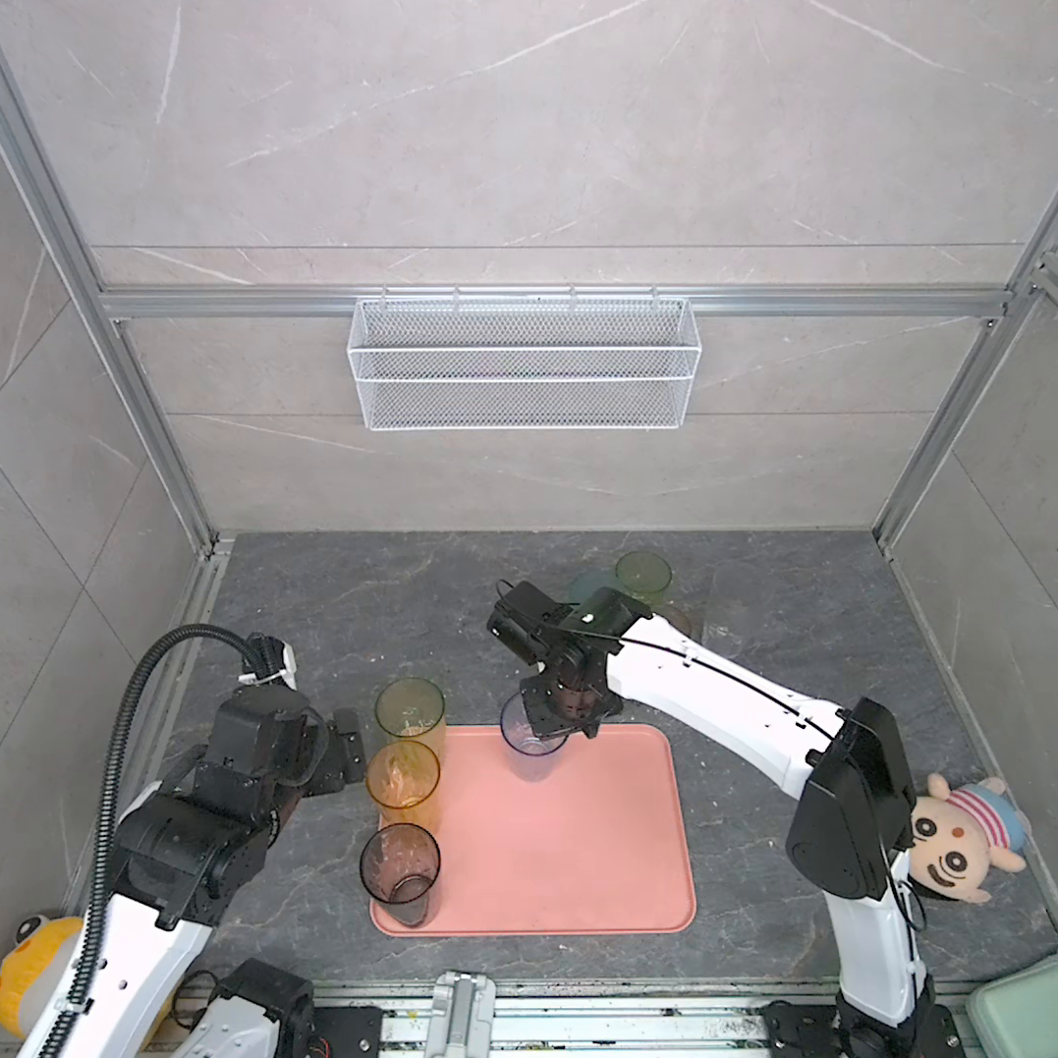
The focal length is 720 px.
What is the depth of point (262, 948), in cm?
81.4
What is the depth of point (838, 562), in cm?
121.0
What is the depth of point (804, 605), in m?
1.147
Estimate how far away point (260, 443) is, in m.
1.133
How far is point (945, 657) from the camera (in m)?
1.129
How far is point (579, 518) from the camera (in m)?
1.259
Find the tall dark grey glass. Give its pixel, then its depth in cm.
(398, 873), 83.7 cm
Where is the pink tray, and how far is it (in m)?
(472, 849), 0.939 m
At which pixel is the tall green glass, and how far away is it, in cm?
(403, 701), 86.3 cm
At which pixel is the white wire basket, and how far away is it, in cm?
(436, 377), 95.7 cm
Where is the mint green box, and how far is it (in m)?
(1007, 1028), 0.724 m
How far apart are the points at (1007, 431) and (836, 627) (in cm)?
35.1
